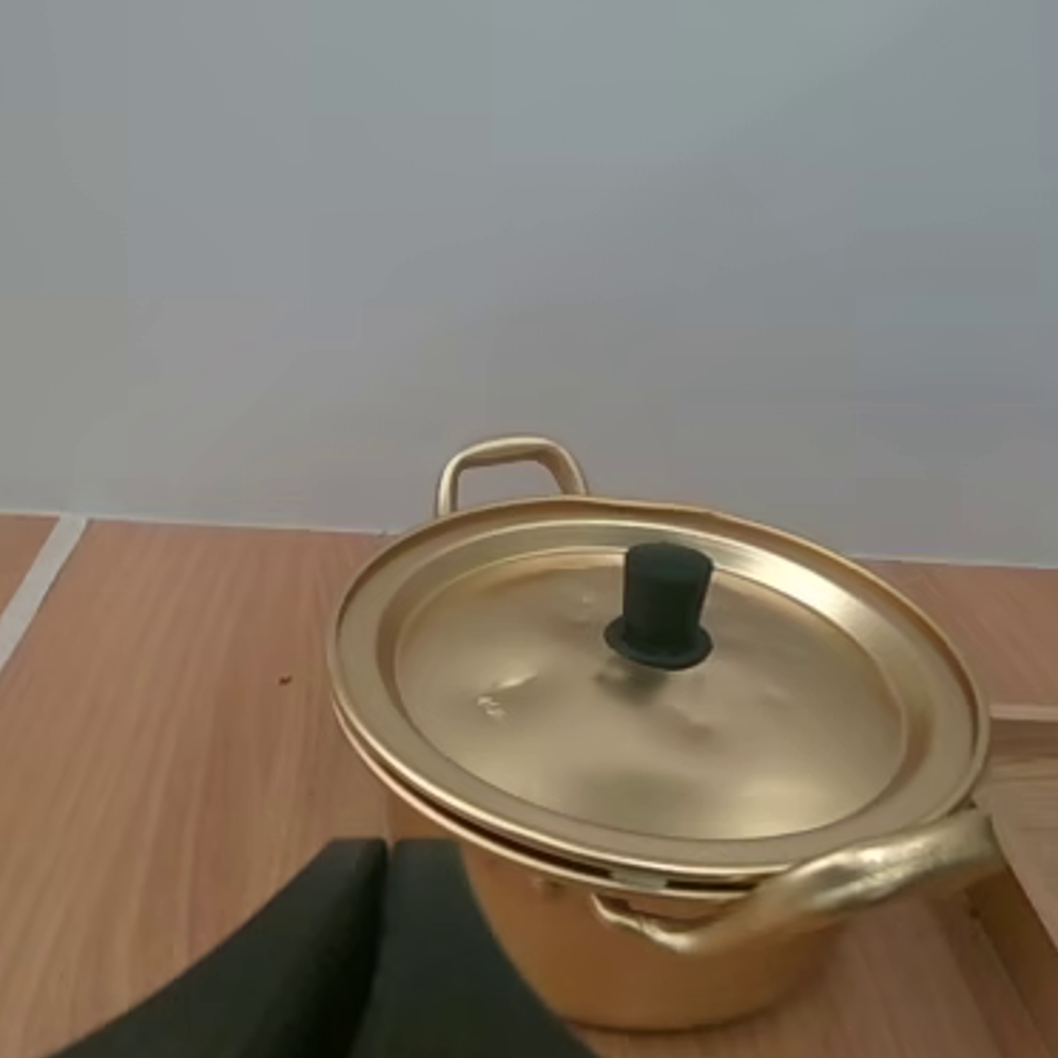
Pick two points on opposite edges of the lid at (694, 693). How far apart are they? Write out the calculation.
True span: about 16.5 cm
Edge pixels: (330, 648), (988, 730)
Apparent span = sqrt((988 - 330)^2 + (730 - 648)^2) = 663 px
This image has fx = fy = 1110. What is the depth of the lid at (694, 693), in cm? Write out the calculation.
Distance from the camera = focal length * true span / apparent span = 1110 * 16.5 / 663 = 27.6 cm
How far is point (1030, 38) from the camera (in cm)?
39.8
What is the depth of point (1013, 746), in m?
0.370
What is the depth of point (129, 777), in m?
0.342
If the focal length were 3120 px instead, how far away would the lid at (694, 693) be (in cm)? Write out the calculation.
Distance from the camera = focal length * true span / apparent span = 3120 * 16.5 / 663 = 77.6 cm
